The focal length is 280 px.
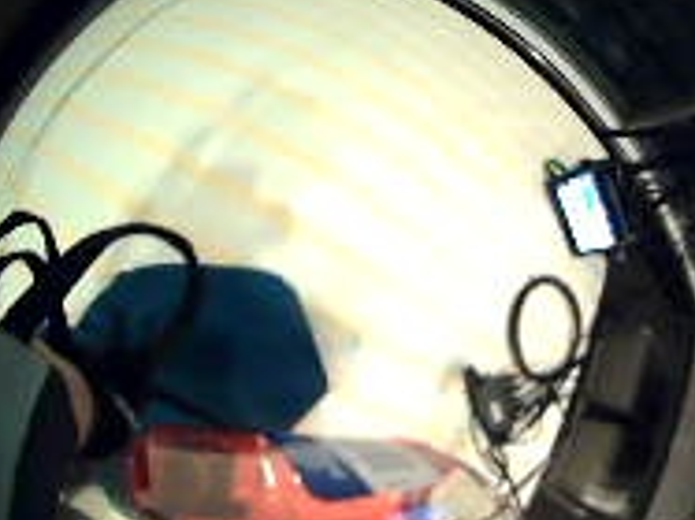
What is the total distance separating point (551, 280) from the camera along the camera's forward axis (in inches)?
13.01

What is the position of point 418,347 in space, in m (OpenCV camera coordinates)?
(0.075, 0.091, 0.283)

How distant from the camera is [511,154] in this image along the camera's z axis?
0.369 metres

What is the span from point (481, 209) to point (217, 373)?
1.125ft

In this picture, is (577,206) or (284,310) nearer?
(284,310)

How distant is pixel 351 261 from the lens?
0.287 metres

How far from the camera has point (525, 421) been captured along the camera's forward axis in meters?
0.275

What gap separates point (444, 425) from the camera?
0.268 m

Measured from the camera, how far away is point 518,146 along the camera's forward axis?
0.376 meters

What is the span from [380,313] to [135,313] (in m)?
0.238

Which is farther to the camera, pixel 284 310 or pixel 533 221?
pixel 533 221

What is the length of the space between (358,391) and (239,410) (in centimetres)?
11.7

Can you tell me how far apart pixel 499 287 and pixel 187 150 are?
392mm

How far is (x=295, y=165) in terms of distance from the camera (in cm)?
29.8

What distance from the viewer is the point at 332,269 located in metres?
0.282

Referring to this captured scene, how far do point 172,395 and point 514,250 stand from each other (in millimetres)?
418

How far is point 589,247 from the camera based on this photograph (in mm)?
337

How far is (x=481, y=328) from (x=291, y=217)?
245mm

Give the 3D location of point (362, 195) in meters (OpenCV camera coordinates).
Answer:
(0.015, -0.070, 0.305)

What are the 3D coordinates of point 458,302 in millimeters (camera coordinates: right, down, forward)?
(126, 45, 304)
